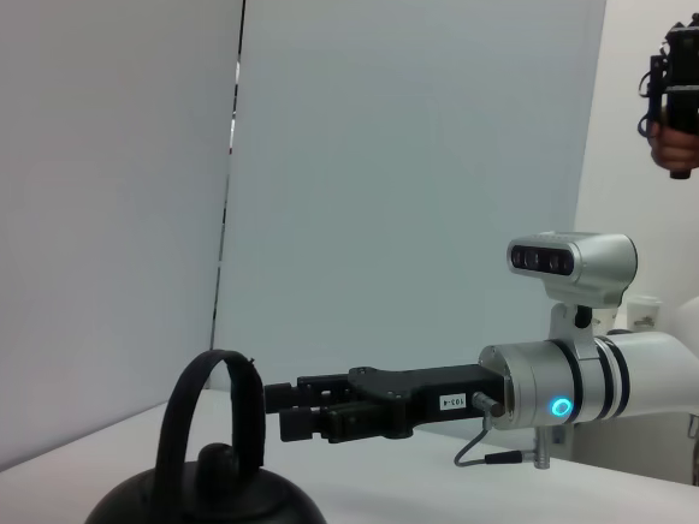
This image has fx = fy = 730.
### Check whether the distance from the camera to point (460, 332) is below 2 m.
Yes

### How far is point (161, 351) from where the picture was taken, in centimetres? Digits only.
78.3

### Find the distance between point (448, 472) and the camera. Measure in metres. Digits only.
0.677

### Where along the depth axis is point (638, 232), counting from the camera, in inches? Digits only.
82.7

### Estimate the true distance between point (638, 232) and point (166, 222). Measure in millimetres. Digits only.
1677

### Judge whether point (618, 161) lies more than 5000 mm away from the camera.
No

